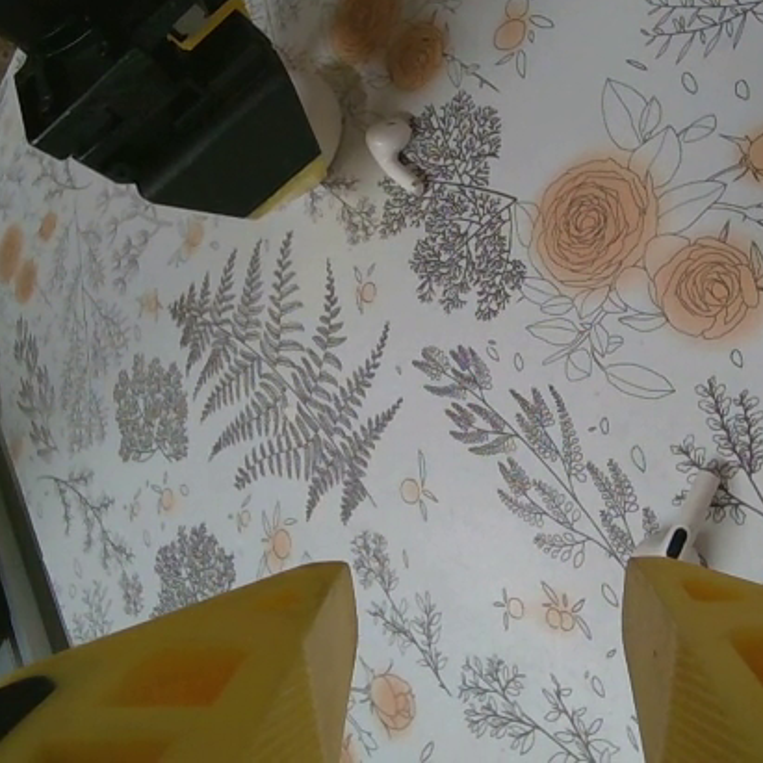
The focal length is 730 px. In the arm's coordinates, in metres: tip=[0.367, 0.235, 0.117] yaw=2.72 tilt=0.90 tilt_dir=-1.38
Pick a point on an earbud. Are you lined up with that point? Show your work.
Earbud: pixel (387, 136)
Spot straight below the gripper: (734, 549)
Error right in the image ≈ -0.107 m
Error up in the image ≈ 0.141 m
Image right, in the arm's axes = (cos(yaw), sin(yaw)) = (cos(2.72), sin(2.72)) = (-0.912, 0.409)
Image up, in the arm's axes = (-sin(yaw), cos(yaw)) = (-0.409, -0.912)
Move = error right · image right + error up · image up = -0.107 · (-0.912, 0.409) + 0.141 · (-0.409, -0.912) = (0.040, -0.172) m
New position = tip + move = (0.367, 0.235) + (0.040, -0.172) = (0.407, 0.063) m
Length of the move = √(0.040² + (-0.172)²) = 0.177 m
Lined up (within 0.02 m)? 0.177 ≥ 0.02, so no
